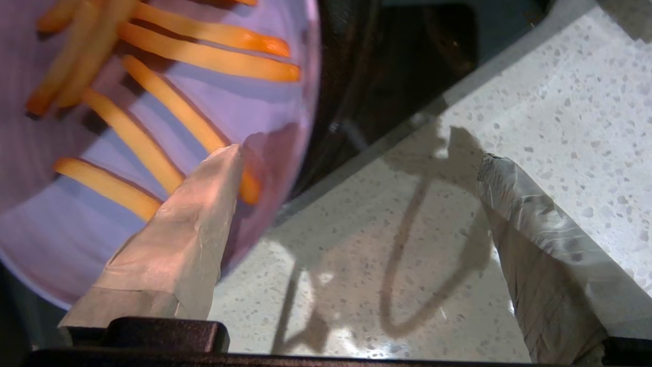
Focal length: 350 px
Camera-to-spot at column 37, row 75 range (inches)?
Answer:
6.8in
Checking: how far is the spot at column 576, row 207 from my camera right now (inches)?
Answer:
6.3in
Work out how far the spot at column 367, row 318 is from the spot at column 21, row 46. Answer in inches.
Answer:
8.7in
Range to the spot at column 56, row 227 (inches)?
Answer:
6.5in
Please compute the straight-line distance between the spot at column 576, row 207 and the spot at column 64, row 27. Answer in inches.
Answer:
10.2in
The spot at column 64, row 27 is how far from the camera (inches)?
Answer:
6.6in
